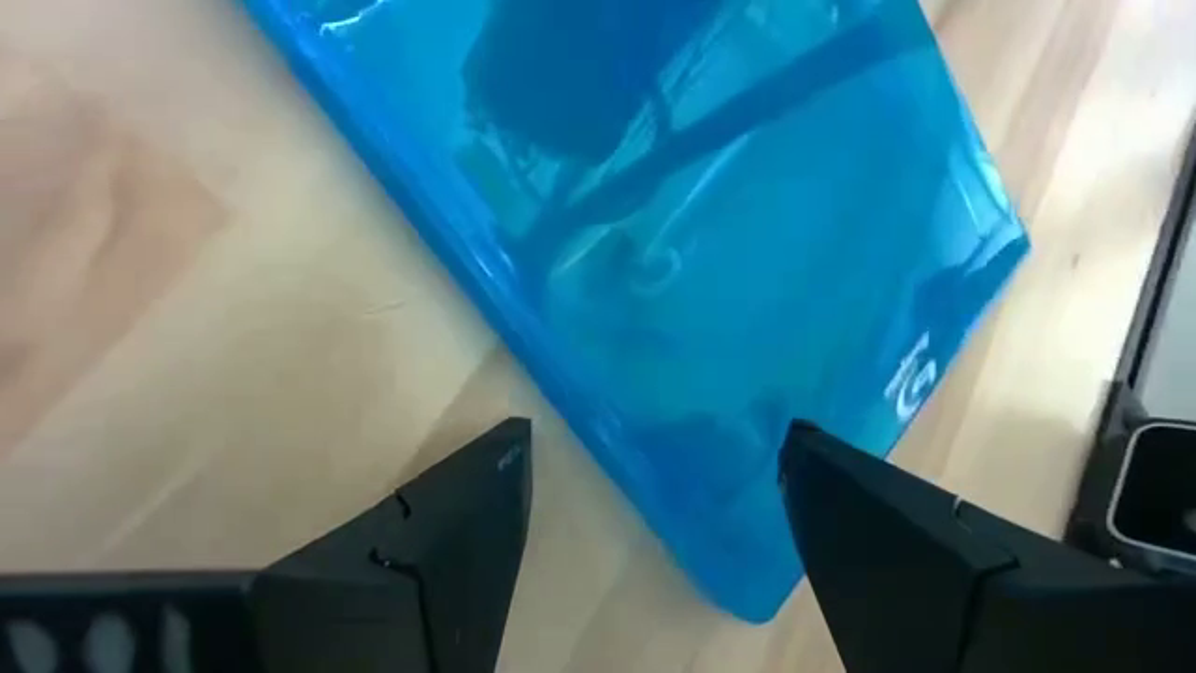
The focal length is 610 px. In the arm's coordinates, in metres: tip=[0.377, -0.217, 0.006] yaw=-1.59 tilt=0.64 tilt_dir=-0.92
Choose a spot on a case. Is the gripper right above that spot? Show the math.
Case: at (692, 223)
Spot straight below the gripper: (634, 442)
Gap right in the image: about 0.013 m
Gap up in the image: about 0.044 m
Image right, in the arm's axes = (cos(yaw), sin(yaw)) = (cos(-1.59), sin(-1.59)) = (-0.019, -1.000)
Image up, in the arm's axes = (-sin(yaw), cos(yaw)) = (1.000, -0.019)
Move = gap right * image right + gap up * image up = 0.013 * (-0.019, -1.000) + 0.044 * (1.000, -0.019) = (0.044, -0.014) m
Goal = tip + move = (0.377, -0.217) + (0.044, -0.014) = (0.421, -0.231) m
Length of the move = sqrt(0.044^2 + (-0.014)^2) = 0.046 m
Lined up (within 0.02 m)? 0.046 >= 0.02, so no
